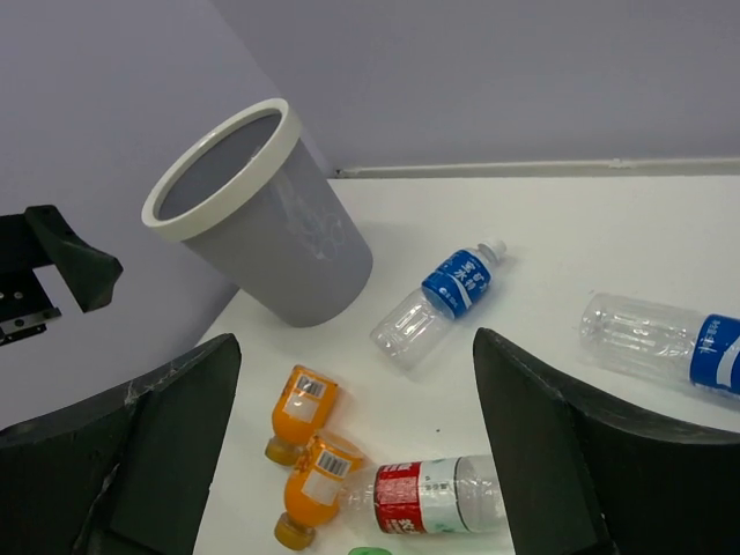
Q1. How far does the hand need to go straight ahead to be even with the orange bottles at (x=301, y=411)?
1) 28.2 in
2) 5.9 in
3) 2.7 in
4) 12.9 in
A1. 2) 5.9 in

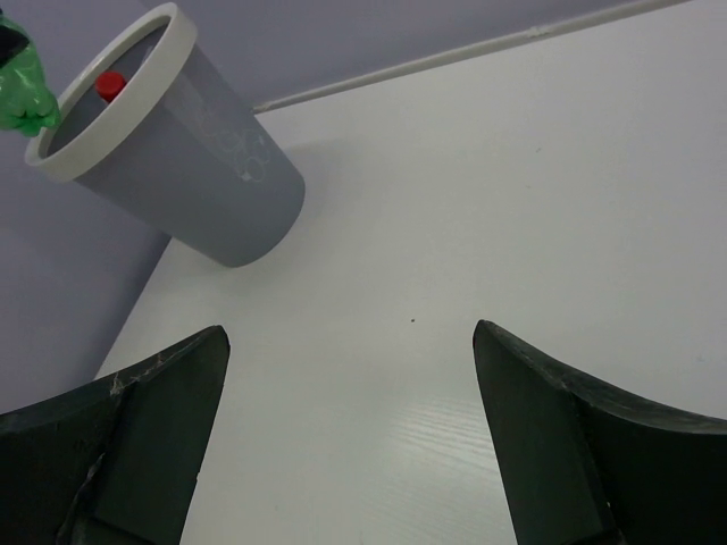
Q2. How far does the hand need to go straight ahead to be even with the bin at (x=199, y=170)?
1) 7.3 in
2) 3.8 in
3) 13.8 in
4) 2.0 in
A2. 3) 13.8 in

